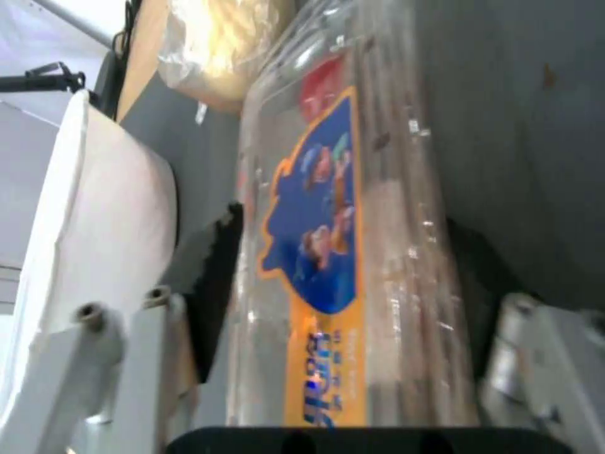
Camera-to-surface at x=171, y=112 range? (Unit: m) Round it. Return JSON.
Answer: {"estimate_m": 0.36}
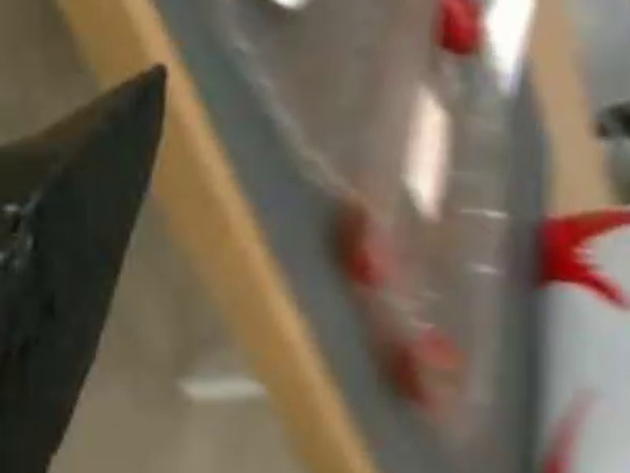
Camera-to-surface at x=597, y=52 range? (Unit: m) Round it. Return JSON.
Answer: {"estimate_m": 3.63}
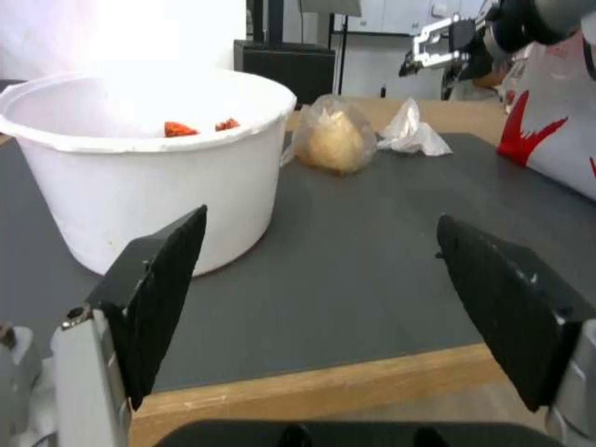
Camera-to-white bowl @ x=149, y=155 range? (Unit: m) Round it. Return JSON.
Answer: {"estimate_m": 0.17}
